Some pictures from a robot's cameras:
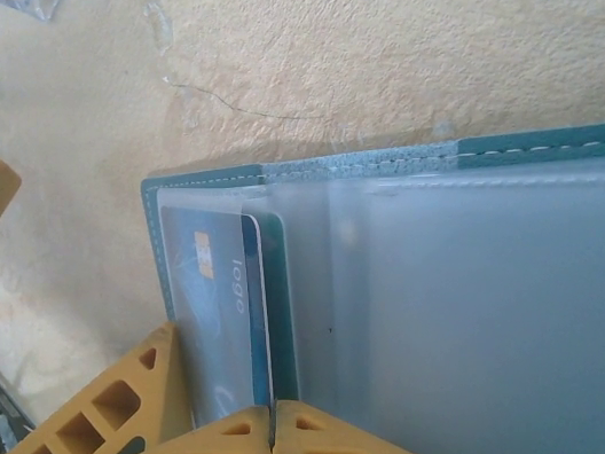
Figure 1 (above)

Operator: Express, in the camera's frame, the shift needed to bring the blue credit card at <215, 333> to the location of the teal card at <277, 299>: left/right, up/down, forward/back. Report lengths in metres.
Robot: Right: 0.017 meters, up: 0.011 meters, back: 0.019 meters.
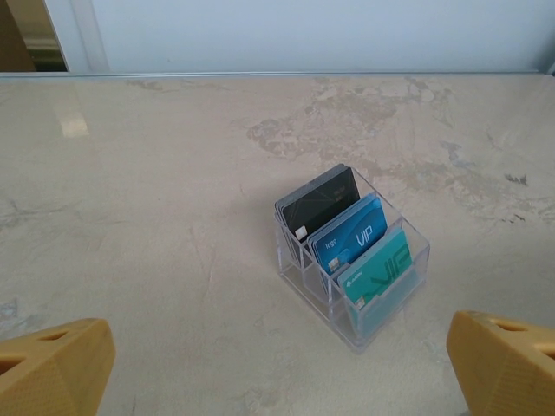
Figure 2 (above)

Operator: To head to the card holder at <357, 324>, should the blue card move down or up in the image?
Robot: Down.
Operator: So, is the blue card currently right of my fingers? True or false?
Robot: True.
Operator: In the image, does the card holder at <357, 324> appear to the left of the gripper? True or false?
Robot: False.
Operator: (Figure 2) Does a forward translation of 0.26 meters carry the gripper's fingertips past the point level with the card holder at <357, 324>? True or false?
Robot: True.
